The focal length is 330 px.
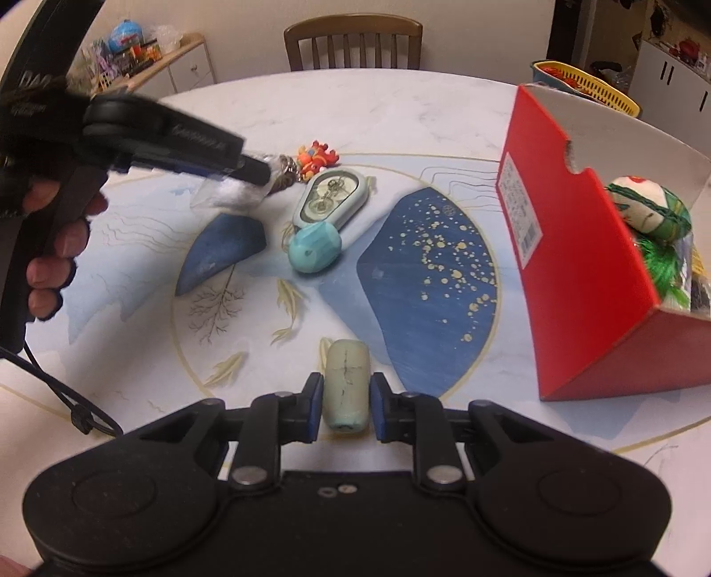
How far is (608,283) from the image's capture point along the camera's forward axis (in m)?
0.11

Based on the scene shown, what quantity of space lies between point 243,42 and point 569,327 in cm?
133.7

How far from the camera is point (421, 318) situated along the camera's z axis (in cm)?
21.4

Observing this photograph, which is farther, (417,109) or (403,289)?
(417,109)

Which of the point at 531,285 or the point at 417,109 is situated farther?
the point at 417,109

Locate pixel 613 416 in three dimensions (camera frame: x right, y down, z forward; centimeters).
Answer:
(18.0, 7.7, 16.1)

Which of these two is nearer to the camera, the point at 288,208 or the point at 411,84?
the point at 288,208

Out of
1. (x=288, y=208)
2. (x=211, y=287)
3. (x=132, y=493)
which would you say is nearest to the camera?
(x=132, y=493)

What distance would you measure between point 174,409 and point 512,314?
237mm

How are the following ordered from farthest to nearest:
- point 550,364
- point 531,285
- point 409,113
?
point 409,113 → point 531,285 → point 550,364

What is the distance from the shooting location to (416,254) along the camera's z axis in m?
0.24

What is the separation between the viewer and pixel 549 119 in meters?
0.16

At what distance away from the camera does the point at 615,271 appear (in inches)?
4.29

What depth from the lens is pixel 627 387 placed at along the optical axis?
0.15 meters

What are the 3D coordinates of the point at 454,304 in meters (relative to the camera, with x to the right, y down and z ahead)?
(0.072, 0.001, 0.217)

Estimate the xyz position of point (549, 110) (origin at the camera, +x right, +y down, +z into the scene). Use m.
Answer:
(0.168, -0.161, 0.204)

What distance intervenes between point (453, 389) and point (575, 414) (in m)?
0.09

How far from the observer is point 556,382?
159mm

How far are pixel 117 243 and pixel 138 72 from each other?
34.19 inches

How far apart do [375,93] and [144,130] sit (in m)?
0.41

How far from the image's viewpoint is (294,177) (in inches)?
11.71

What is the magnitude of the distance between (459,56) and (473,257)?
1.16 metres

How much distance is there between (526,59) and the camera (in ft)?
2.88
